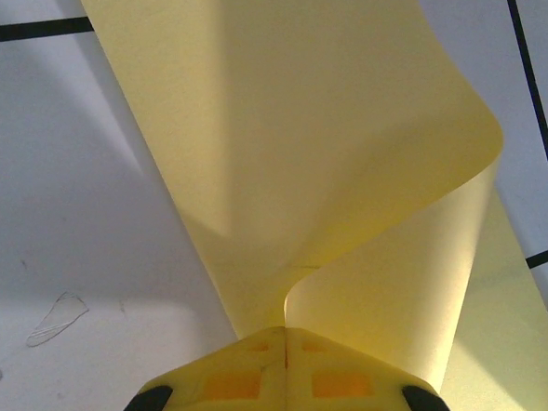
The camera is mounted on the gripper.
### I'd like to know the distance between the point at (203, 21) and the point at (104, 186). Use centimetres.
Around 5.3 cm.

### What is the distance between the point at (416, 3) and the point at (530, 76), measured point to point? Use centimetres.
Around 5.1 cm.

### In terms of distance to the camera, which is greater: the point at (104, 186) or the point at (530, 76)?
The point at (530, 76).

### Give me the direct distance from the point at (258, 171) to the point at (49, 68). Use centimetres.
Around 5.8 cm.

### Check whether the point at (547, 16) lies at a greater depth than the point at (258, 171).
Yep.

### what depth is the point at (49, 68) at
Use centimetres.
Around 9.2 cm.

### Where along the depth axis is the point at (416, 3), counting from the camera? Use centimetres.
Around 12.1 cm.

